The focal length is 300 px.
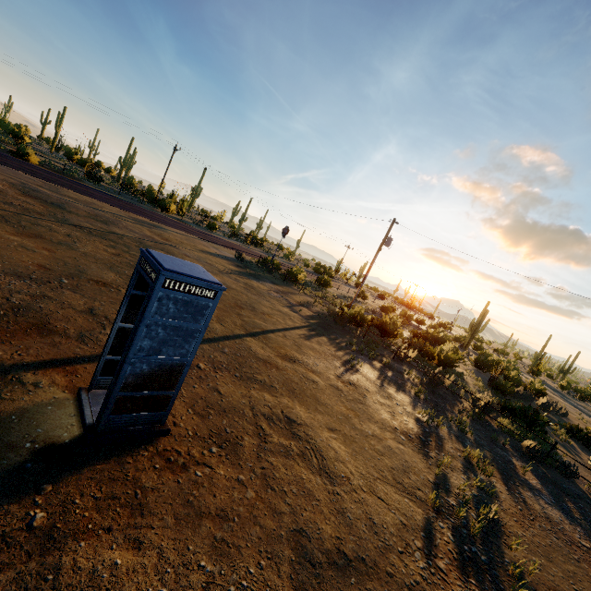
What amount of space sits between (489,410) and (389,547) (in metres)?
12.6

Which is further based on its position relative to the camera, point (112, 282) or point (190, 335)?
point (112, 282)

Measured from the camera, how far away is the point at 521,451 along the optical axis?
12.6 metres

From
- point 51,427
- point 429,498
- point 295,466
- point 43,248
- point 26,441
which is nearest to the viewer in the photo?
point 26,441

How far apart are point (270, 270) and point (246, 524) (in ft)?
81.3

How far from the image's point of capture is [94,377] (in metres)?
4.78

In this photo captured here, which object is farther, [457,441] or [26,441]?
[457,441]

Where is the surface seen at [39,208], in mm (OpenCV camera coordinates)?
(-12493, -4254, 14406)

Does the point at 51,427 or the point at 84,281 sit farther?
the point at 84,281

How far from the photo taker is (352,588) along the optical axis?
392cm

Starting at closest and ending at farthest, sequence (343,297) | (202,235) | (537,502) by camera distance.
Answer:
(537,502) → (202,235) → (343,297)

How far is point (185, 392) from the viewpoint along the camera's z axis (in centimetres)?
618

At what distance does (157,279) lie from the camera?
3.88 meters

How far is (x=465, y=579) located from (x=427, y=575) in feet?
3.01

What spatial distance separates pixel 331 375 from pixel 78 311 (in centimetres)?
805

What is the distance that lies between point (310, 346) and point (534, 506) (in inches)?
336

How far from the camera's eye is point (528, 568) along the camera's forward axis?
19.2ft

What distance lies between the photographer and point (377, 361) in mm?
15891

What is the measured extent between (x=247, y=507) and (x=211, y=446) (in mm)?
1223

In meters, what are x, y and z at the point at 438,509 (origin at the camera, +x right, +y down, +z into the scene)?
(3.08, 4.61, 6.38)

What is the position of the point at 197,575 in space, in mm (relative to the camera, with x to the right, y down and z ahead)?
(-1084, 3090, 3258)

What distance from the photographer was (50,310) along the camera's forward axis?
6.80 m

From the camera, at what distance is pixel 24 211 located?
1312 cm
